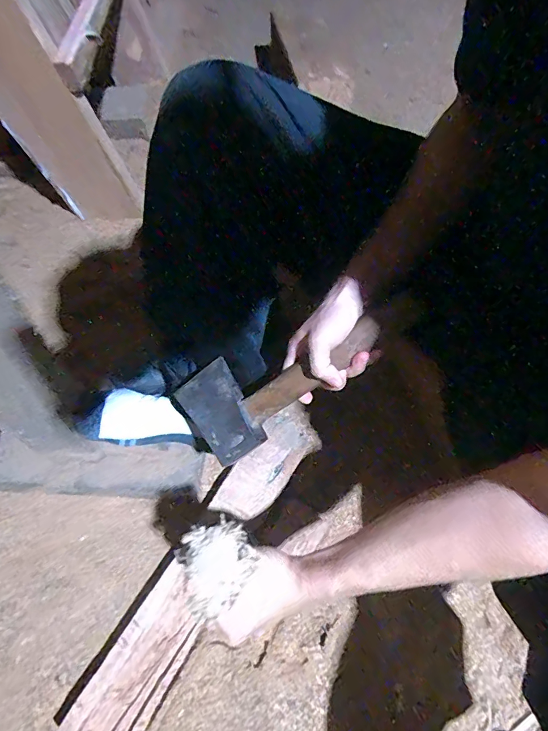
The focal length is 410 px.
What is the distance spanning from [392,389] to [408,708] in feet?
1.292

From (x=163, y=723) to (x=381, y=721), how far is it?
0.824 feet

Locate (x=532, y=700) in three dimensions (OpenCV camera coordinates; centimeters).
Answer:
(20.7, 26.7, 33.7)

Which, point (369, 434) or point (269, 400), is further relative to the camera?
point (369, 434)

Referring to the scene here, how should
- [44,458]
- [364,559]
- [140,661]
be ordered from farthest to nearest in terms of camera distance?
[44,458] > [140,661] > [364,559]

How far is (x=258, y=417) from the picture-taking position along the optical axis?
453mm

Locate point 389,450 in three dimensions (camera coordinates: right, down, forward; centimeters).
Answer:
(17.4, 12.7, 62.3)

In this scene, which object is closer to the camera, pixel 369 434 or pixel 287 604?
pixel 287 604

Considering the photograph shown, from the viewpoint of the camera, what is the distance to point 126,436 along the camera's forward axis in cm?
52.9

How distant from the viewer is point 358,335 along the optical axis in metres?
0.409

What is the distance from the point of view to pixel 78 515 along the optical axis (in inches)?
23.37

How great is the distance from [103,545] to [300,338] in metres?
0.410

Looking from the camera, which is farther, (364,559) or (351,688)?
(351,688)

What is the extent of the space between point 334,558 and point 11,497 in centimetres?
46.9

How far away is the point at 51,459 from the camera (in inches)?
23.40

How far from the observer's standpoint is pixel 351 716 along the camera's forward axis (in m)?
0.511

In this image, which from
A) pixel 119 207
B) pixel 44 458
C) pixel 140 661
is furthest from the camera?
pixel 44 458

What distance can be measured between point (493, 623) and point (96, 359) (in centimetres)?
59.7

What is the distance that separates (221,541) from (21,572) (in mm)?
376

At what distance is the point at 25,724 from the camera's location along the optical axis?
495 millimetres

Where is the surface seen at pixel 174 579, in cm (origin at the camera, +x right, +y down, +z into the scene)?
(-12.2, 26.5, 52.8)

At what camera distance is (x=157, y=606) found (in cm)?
51.6

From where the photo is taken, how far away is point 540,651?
347mm
